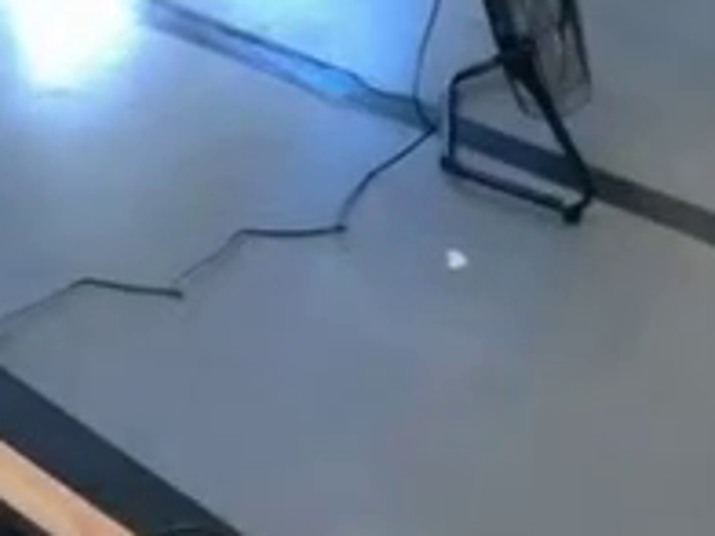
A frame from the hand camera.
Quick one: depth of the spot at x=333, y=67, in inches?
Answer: 93.2 in
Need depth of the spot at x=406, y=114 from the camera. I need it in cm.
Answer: 221.5 cm
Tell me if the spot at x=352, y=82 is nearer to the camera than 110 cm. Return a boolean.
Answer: false
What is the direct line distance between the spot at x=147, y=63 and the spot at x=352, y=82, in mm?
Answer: 434 mm
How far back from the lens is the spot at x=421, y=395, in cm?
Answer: 166.4 cm
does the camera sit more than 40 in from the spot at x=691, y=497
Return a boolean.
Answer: true
